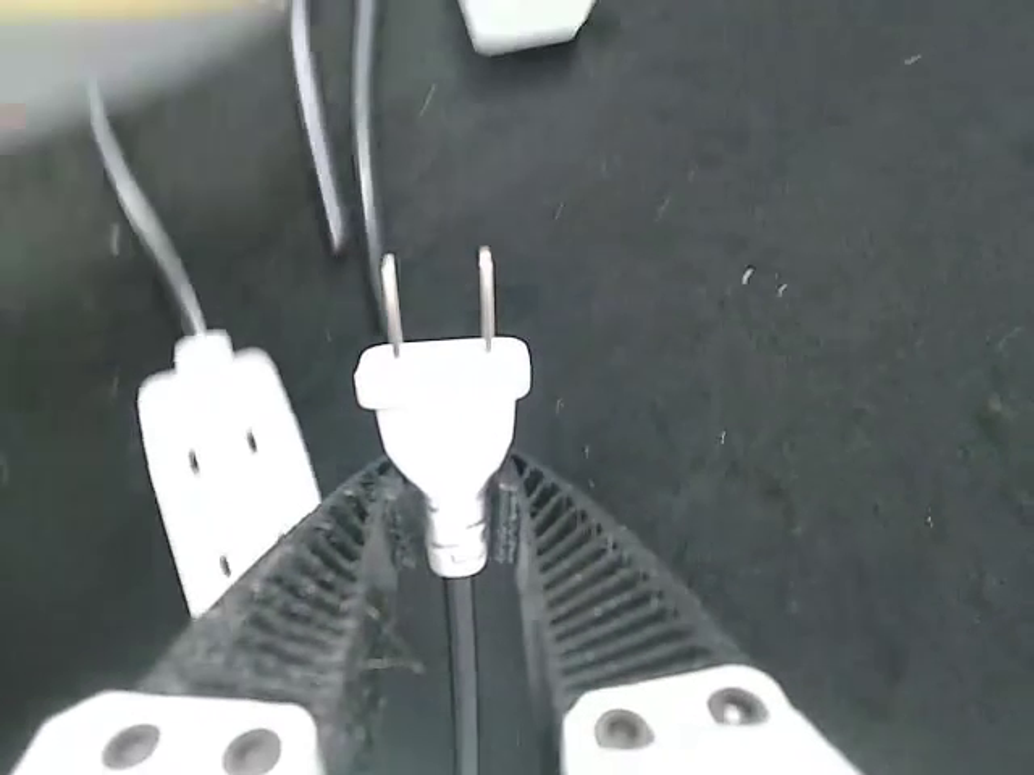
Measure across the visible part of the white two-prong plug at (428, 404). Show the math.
True size ≈ 2.5 cm
Opposite edges: (356, 386), (513, 425)
Size in pixels = √((513 − 356)² + (425 − 386)²) = 162 px
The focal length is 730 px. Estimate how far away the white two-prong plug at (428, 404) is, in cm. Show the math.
Depth = focal length × true size ÷ size in pixels = 730 × 2.5 ÷ 162 = 11.3 cm
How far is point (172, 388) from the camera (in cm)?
15.5
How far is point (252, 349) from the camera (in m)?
0.174
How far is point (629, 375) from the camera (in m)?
0.190
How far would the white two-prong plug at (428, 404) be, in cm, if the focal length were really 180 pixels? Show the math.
Depth = focal length × true size ÷ size in pixels = 180 × 2.5 ÷ 162 = 2.8 cm
